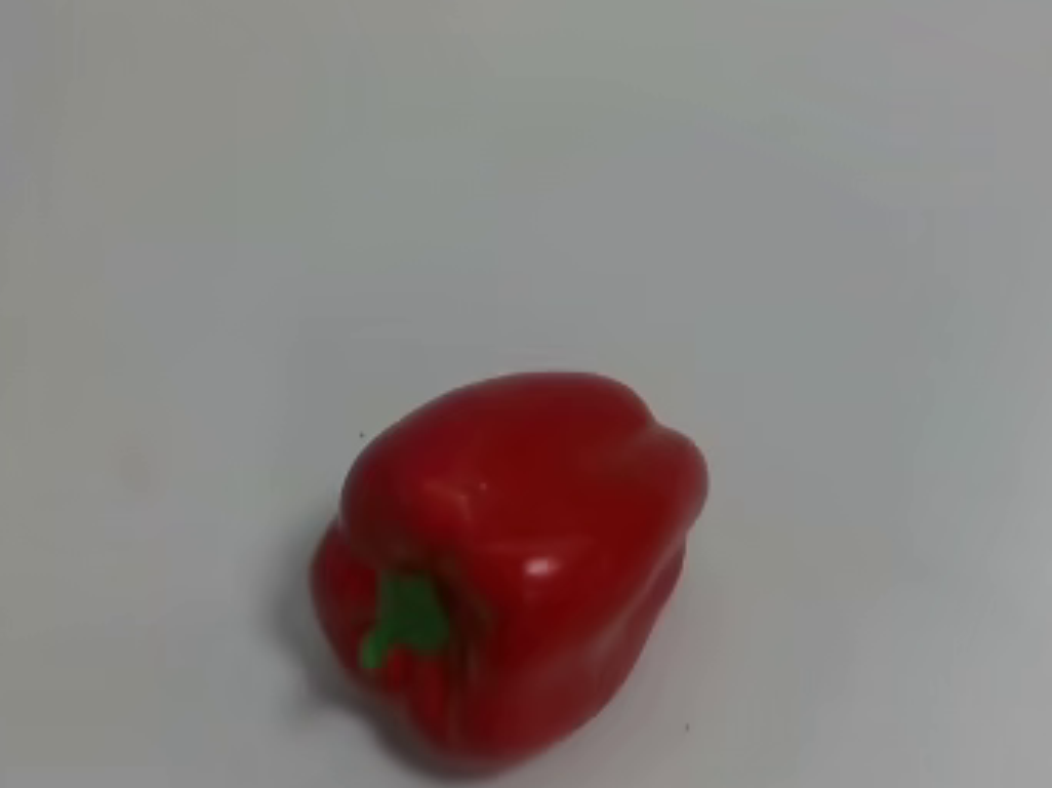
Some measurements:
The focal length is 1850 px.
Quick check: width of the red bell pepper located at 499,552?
73 millimetres.

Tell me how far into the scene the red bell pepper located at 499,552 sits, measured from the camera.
373 millimetres.

